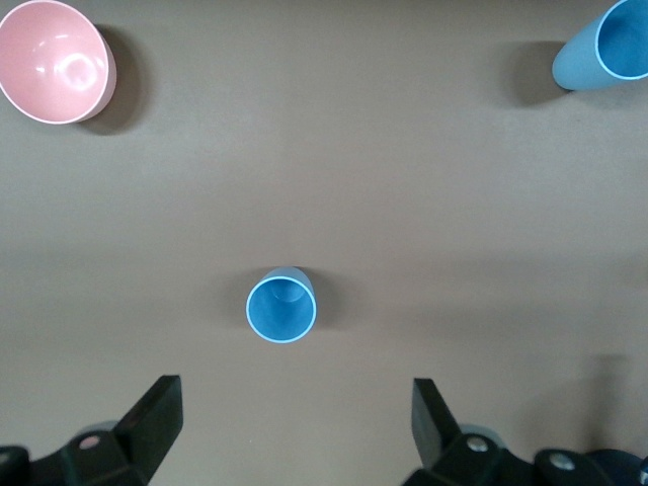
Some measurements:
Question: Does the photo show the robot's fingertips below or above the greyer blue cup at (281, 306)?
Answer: Below

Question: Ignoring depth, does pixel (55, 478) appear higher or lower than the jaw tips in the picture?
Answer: Lower

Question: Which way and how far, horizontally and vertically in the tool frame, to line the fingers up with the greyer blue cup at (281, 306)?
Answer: 0.046 meters to the left, then 0.066 meters down

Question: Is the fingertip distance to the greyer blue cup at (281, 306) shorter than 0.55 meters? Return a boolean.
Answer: True

